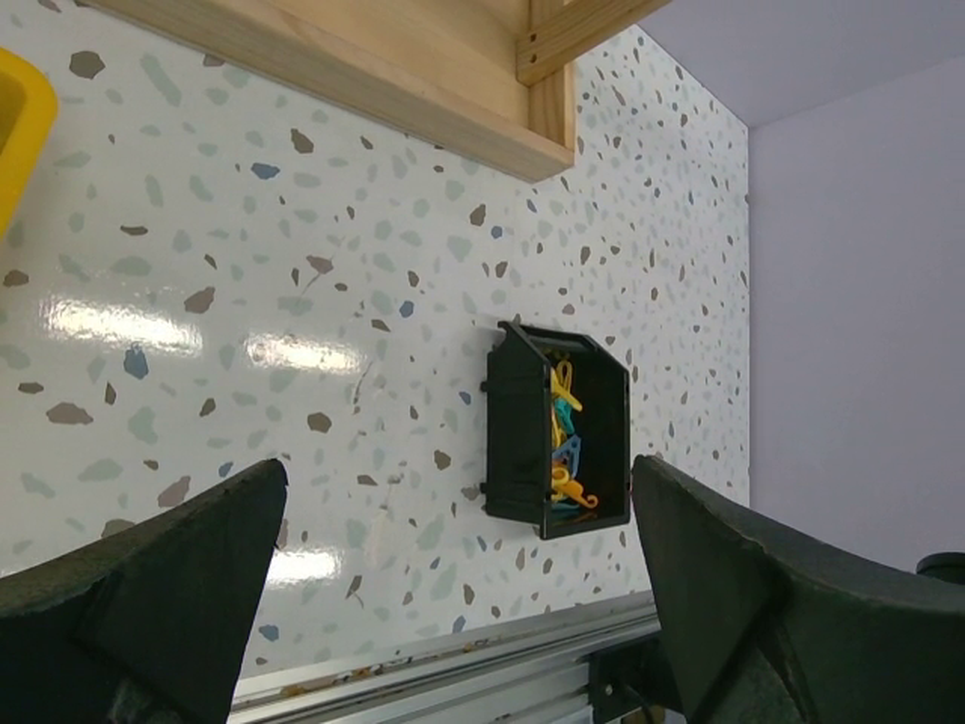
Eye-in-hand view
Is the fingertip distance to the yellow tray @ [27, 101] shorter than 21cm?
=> No.
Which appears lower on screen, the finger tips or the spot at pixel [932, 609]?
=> The spot at pixel [932, 609].
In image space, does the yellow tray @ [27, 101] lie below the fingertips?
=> No.
